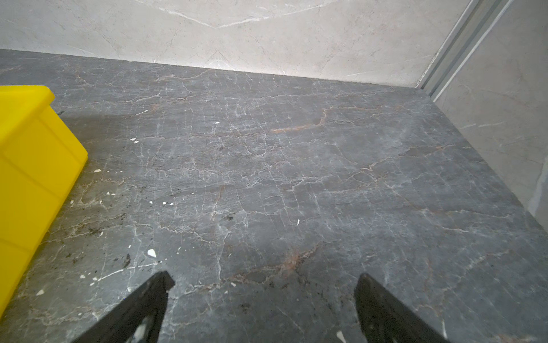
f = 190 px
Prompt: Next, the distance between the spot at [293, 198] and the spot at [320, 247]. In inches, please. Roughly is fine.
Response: 2 inches

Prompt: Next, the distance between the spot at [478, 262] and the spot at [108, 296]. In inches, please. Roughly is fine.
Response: 12 inches

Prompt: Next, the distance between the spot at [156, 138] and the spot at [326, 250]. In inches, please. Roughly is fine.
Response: 9 inches

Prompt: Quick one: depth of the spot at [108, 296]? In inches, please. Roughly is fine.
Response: The depth is 6 inches.

